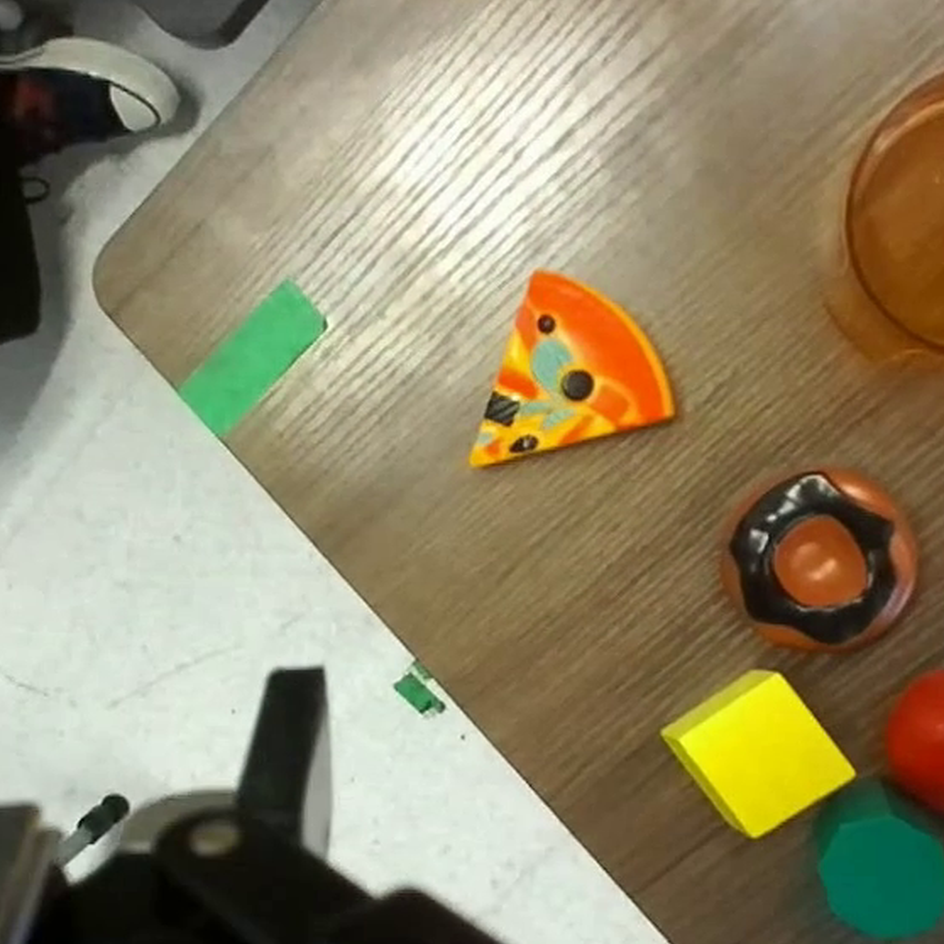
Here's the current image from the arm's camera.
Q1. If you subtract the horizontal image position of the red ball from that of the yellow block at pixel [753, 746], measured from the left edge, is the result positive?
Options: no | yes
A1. no

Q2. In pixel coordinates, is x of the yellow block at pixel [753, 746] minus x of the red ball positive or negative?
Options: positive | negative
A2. negative

